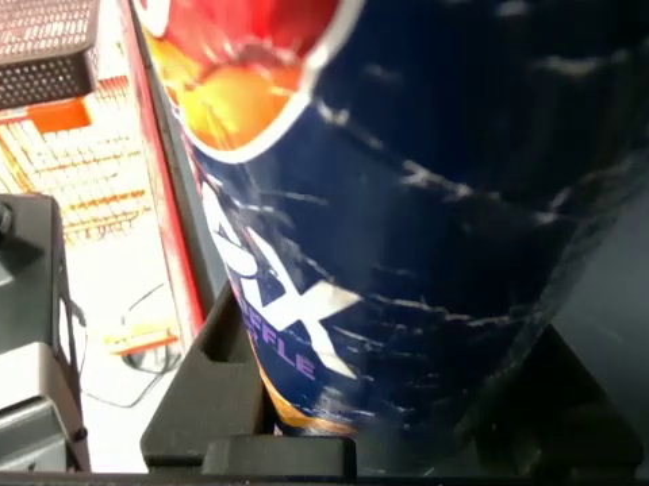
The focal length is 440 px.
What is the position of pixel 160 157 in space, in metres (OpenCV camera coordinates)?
(-0.131, -0.069, 0.358)

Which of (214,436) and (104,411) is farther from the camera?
(104,411)

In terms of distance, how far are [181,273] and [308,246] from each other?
240 mm

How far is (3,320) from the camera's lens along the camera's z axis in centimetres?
38.6

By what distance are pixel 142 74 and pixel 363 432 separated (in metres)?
0.48

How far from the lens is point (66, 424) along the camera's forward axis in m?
0.35

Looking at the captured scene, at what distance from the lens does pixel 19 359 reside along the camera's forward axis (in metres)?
0.36

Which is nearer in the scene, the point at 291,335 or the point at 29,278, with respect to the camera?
the point at 291,335

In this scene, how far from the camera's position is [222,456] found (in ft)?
0.21

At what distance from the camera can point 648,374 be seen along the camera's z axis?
220 millimetres

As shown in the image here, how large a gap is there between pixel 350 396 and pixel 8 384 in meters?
0.38

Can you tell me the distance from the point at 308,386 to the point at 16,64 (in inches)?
27.28

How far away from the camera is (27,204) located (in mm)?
471

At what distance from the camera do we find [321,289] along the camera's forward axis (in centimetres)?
5.2

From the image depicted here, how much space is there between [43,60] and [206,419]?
26.31 inches

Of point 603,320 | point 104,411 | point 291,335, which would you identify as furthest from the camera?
point 104,411

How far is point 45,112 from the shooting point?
0.64m

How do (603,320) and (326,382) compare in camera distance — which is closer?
(326,382)

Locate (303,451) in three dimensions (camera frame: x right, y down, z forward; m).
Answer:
(-0.003, 0.031, 0.065)

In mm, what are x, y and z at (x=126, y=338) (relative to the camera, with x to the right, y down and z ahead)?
(-554, 268, 1260)

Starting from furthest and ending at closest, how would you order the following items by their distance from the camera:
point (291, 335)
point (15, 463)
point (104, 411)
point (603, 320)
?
point (104, 411)
point (15, 463)
point (603, 320)
point (291, 335)

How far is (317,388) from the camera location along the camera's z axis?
2.57 inches

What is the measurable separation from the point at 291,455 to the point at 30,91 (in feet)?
2.33
